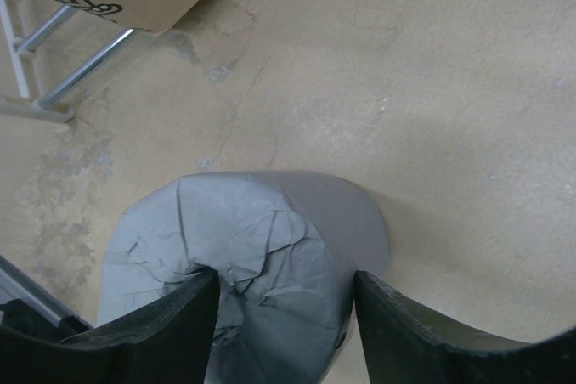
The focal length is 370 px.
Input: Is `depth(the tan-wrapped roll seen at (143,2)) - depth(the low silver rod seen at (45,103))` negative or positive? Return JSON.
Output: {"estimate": "negative"}
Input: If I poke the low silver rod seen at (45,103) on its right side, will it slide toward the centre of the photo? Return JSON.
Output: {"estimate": "no"}
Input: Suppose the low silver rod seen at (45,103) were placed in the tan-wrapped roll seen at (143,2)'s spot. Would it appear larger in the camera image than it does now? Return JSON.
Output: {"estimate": "yes"}
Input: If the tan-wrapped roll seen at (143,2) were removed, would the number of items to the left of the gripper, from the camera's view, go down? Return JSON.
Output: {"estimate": "yes"}
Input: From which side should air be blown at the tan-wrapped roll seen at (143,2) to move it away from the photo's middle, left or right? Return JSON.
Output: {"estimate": "right"}
